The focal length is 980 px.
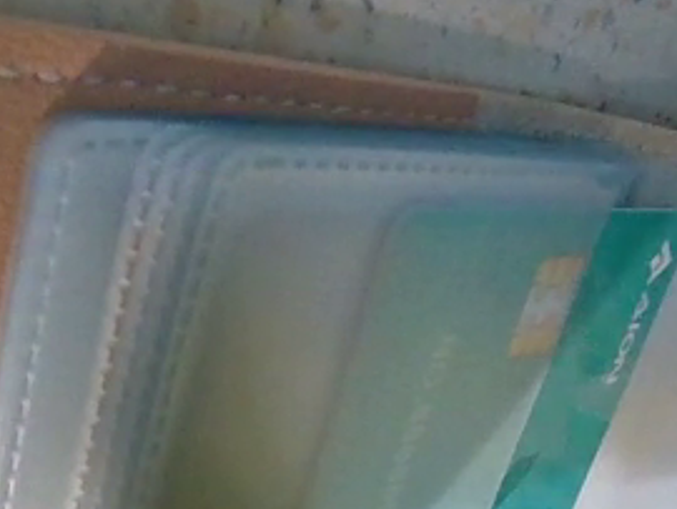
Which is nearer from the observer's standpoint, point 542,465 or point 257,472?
point 257,472

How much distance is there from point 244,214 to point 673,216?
0.06 metres

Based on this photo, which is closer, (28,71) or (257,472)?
(28,71)

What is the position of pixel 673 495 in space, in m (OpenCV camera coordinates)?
(0.051, 0.037, 0.149)

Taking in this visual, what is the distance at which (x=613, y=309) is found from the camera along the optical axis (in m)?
0.11

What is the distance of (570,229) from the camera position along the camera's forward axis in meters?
0.10

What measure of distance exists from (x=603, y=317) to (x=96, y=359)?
0.06 meters

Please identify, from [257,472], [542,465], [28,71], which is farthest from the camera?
[542,465]

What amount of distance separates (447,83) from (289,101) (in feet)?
0.08

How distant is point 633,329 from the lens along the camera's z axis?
0.12m

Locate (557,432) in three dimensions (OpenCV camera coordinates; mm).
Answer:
(26, 21, 115)

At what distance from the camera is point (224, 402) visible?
0.08 metres

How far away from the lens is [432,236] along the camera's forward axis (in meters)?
0.08

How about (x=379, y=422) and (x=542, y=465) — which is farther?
(x=542, y=465)

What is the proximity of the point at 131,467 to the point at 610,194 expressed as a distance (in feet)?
0.19

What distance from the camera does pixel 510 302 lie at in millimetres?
96

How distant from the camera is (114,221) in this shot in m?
0.07

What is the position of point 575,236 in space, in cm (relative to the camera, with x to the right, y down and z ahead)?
(2.4, -0.2, 10.0)

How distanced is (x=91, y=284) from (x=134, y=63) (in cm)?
1.5

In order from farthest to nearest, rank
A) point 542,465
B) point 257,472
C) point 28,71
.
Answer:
point 542,465
point 257,472
point 28,71

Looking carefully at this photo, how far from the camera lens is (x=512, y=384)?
10.3 centimetres

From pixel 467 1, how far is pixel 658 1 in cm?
3.3

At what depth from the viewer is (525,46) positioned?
0.10 meters
